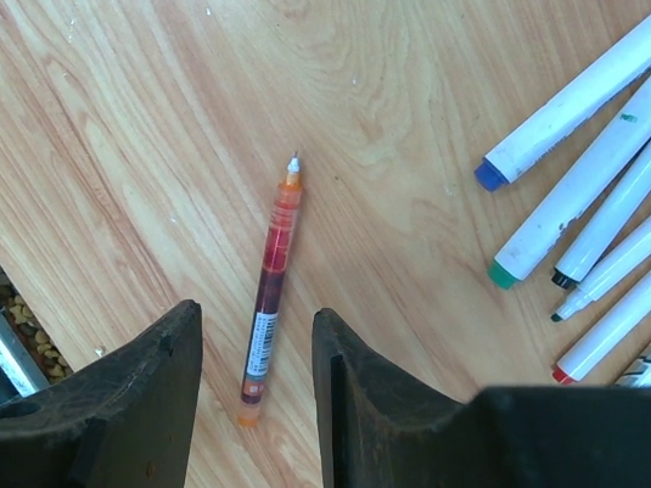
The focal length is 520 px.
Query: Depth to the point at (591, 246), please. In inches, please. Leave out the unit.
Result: 7.5
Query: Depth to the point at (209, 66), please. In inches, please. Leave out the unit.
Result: 7.4
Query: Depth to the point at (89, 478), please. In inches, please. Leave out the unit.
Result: 2.3
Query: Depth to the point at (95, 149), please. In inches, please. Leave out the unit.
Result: 7.9
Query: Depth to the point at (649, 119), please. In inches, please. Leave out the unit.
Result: 6.9
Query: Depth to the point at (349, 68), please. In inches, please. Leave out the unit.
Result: 7.3
